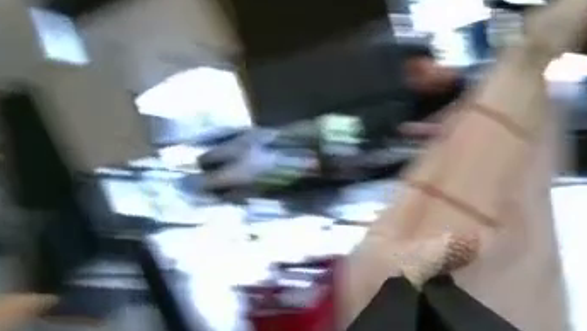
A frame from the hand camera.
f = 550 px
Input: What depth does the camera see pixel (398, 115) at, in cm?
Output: 292.5 cm.
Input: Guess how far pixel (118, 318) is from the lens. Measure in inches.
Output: 148.4 in.
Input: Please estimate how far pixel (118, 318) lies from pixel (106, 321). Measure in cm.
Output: 7.7 cm.
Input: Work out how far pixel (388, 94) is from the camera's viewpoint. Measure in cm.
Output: 301.1 cm.
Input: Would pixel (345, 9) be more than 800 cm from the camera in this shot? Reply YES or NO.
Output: NO.
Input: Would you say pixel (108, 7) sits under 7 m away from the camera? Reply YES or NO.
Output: YES.
